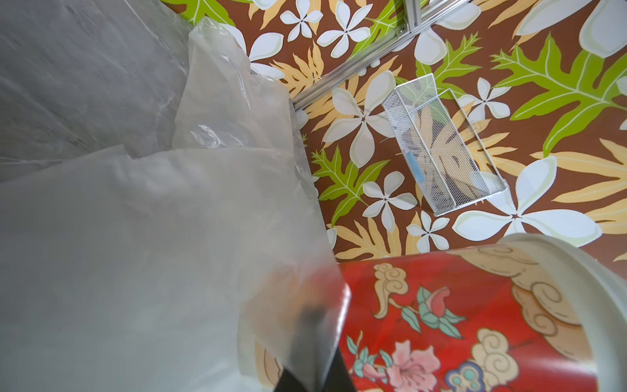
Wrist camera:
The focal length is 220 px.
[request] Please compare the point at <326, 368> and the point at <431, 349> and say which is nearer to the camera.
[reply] the point at <326, 368>
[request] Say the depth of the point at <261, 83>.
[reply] roughly 458 mm
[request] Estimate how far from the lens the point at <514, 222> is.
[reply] roughly 464 mm
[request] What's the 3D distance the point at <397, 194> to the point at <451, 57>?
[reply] roughly 342 mm
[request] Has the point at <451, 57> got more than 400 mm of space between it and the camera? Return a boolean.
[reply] true
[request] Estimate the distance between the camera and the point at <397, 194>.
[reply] roughly 589 mm
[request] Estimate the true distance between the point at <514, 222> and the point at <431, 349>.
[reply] roughly 528 mm
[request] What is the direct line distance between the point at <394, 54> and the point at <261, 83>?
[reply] roughly 409 mm
